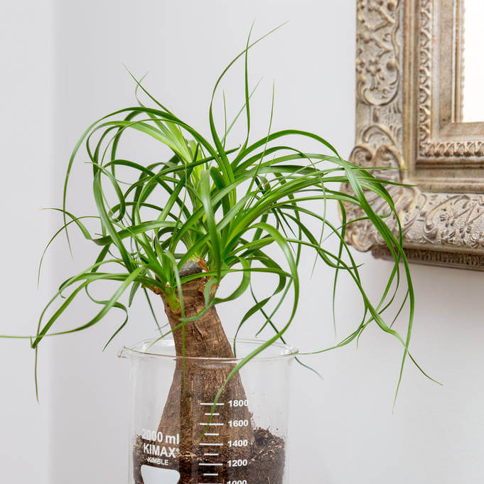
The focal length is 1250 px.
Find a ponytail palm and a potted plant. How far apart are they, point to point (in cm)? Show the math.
Ponytail palm: pixel (222, 226), depth ≈ 94.8 cm
Potted plant: pixel (189, 281), depth ≈ 99.7 cm
Offset in the image plane ≈ 4.8 cm
Depth offset = 99.7 - 94.8 = 4.9 cm
Distance = sqrt(offset in the image plane^2 + depth offset^2) = sqrt(4.8^2 + 4.9^2) = 6.9 cm
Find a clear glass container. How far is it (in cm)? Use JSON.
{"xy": [207, 464], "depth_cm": 98.1}
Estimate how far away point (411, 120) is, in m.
1.13
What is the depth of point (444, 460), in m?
1.15
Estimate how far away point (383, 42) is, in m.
1.16
